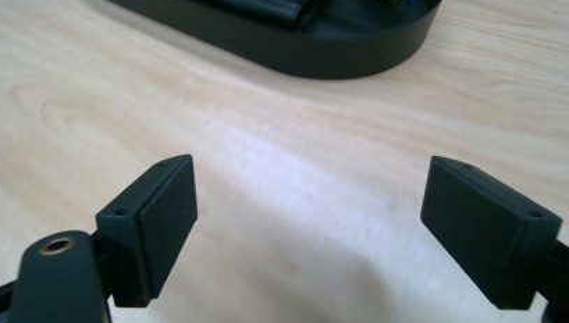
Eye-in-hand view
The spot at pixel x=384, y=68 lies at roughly seven inches from the camera.
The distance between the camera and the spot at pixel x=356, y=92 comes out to seven inches.
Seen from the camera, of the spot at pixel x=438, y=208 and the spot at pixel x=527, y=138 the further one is the spot at pixel x=527, y=138.
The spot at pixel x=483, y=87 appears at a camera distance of seven inches.
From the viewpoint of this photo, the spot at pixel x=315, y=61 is seven inches away.
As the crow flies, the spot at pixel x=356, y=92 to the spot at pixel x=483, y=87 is three inches.
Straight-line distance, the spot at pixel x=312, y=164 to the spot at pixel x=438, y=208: three inches.
